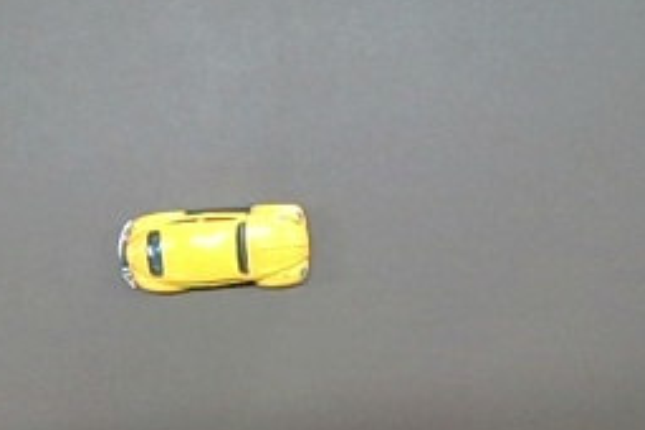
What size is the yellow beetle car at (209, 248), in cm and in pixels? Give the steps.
Physical span ≈ 10.8 cm
Edge pixels: (119, 253), (308, 244)
Span in the image = √((308 − 119)² + (253 − 244)²) = 189 px
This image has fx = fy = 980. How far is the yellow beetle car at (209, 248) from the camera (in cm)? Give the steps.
Distance from the camera = focal length × physical span ÷ span in the image = 980 × 10.8 ÷ 189 = 56.0 cm
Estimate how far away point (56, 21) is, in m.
0.574
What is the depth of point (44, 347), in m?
0.595
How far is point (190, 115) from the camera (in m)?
0.577
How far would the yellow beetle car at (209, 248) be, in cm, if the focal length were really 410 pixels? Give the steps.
Distance from the camera = focal length × physical span ÷ span in the image = 410 × 10.8 ÷ 189 = 23.4 cm
